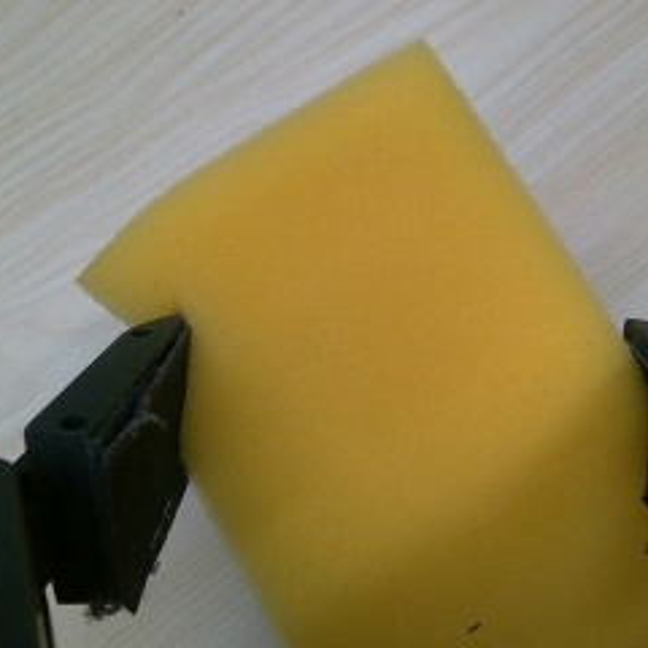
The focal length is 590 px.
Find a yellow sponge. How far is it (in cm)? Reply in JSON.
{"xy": [417, 417], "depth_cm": 9.2}
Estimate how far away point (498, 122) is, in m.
0.196
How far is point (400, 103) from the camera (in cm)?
11.4
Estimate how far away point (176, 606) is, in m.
0.165
